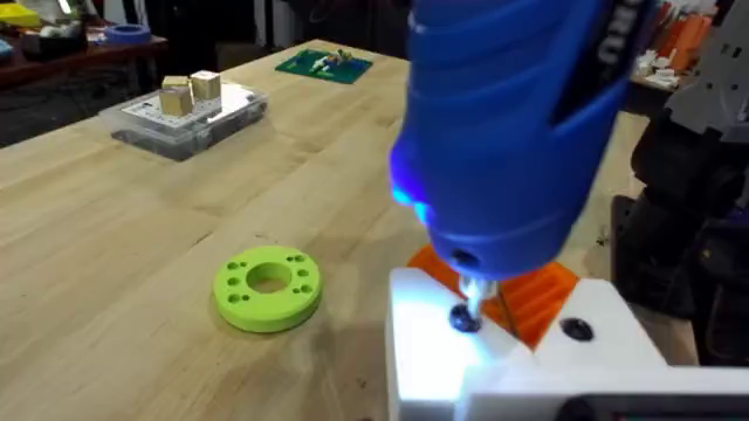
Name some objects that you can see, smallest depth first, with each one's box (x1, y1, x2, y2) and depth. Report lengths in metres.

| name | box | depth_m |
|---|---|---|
| lime green plastic disc | [213, 246, 322, 332] | 0.371 |
| clear plastic box | [99, 83, 268, 160] | 0.546 |
| wooden cube | [159, 88, 193, 117] | 0.549 |
| wooden cube | [162, 76, 190, 89] | 0.575 |
| wooden cube | [191, 70, 221, 101] | 0.603 |
| green board | [275, 49, 372, 84] | 0.875 |
| blue tape roll | [104, 25, 151, 44] | 1.220 |

